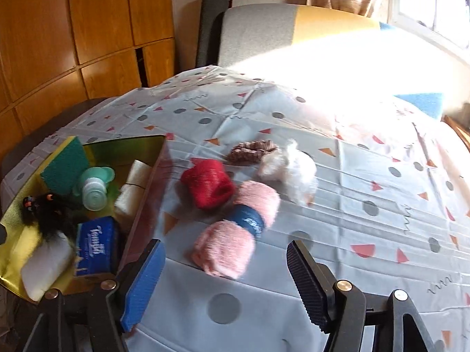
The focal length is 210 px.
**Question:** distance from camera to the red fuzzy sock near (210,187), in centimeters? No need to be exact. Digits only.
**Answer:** 27

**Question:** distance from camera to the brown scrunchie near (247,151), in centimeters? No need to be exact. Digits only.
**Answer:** 33

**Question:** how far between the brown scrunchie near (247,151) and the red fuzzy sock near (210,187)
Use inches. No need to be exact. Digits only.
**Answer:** 4

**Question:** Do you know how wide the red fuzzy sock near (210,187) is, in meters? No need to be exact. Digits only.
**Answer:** 0.06

